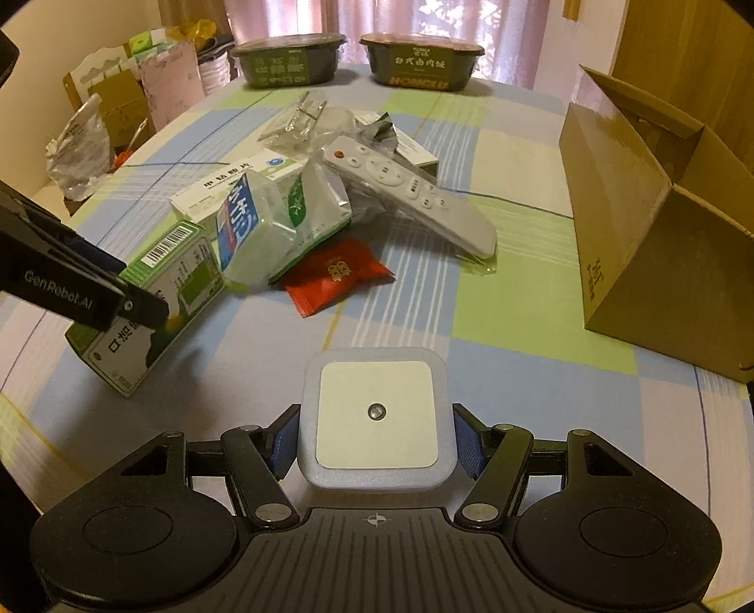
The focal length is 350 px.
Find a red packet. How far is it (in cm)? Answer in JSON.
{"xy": [333, 269], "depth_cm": 23.4}
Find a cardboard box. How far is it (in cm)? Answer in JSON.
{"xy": [663, 201], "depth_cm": 13.0}
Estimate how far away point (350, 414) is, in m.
0.122
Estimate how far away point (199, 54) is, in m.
0.995
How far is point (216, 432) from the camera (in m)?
0.184
